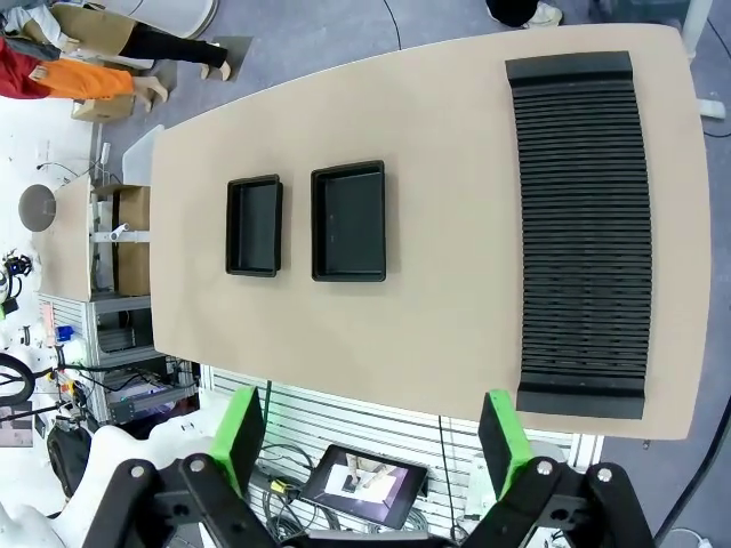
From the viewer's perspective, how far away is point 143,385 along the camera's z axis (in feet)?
6.697

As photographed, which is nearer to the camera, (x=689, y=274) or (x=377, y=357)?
(x=689, y=274)

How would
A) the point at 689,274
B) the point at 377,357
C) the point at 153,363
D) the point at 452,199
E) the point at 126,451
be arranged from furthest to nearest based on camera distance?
the point at 153,363 → the point at 126,451 → the point at 377,357 → the point at 452,199 → the point at 689,274

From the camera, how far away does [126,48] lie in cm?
149.2

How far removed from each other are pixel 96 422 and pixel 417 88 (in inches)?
79.76

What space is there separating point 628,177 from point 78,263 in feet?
6.722

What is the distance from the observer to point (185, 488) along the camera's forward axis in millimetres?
82

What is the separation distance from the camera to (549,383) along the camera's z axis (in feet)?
1.668

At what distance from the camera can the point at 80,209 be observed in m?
1.560

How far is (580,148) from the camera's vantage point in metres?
0.469

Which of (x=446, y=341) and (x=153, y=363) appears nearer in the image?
(x=446, y=341)

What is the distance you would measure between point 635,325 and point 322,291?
0.505m

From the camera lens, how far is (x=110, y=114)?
2444 mm

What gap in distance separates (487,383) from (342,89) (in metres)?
0.548

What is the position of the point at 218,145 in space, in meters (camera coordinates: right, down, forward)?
(-0.325, -0.311, 0.840)

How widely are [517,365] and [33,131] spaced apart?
3639 mm

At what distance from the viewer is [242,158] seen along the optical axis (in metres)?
0.801

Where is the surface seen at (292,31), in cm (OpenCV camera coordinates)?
(-36.2, -128.6, 177.8)

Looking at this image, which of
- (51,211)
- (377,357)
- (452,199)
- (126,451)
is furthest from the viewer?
(51,211)

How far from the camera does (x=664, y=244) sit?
43.5 cm

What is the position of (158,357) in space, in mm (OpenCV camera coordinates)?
(-1217, 432, 2181)

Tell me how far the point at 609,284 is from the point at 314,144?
537 millimetres
